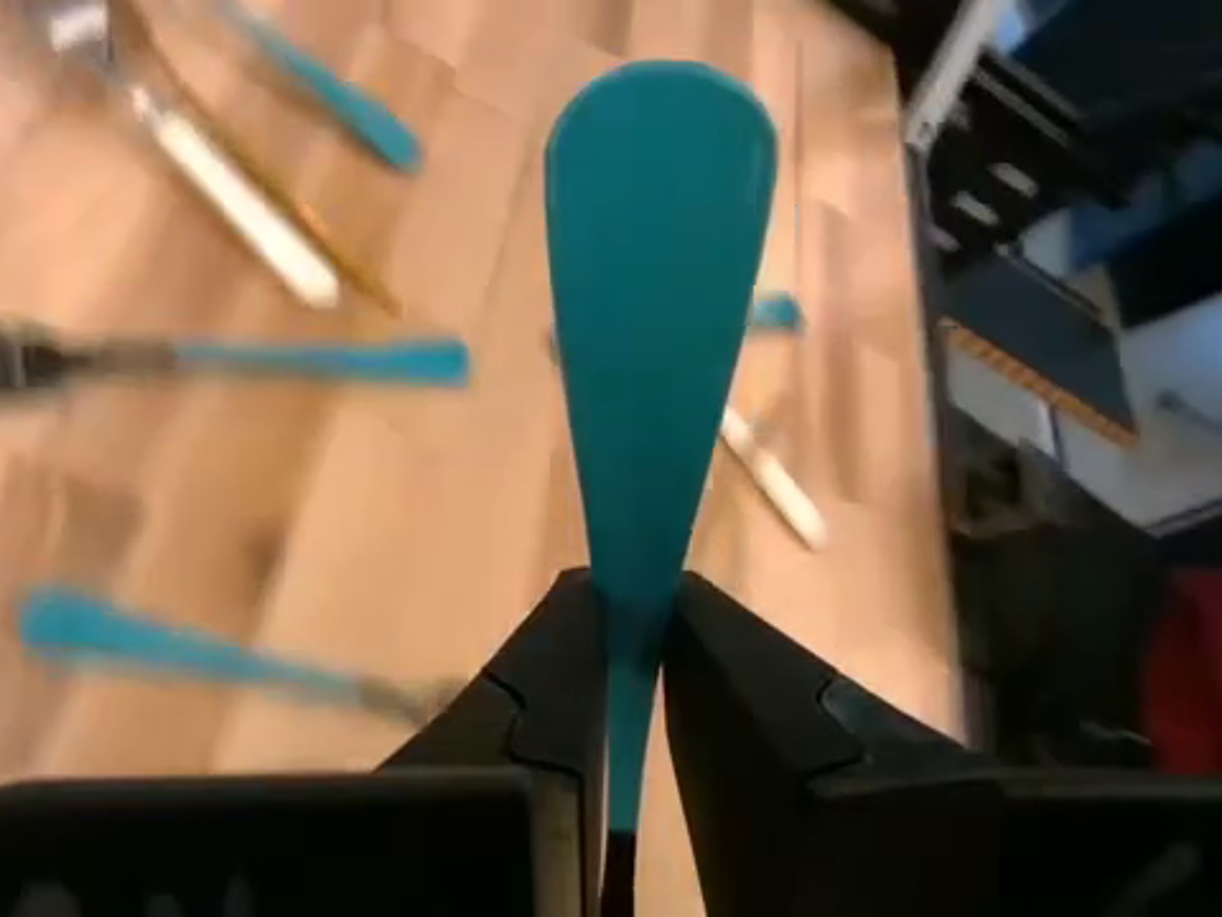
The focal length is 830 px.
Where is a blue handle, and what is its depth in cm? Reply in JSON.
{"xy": [406, 360], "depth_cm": 32.0}
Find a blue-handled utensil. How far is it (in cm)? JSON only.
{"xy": [660, 156], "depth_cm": 7.0}
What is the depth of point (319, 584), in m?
0.270
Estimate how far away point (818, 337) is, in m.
0.455
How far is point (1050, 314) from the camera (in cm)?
232.8
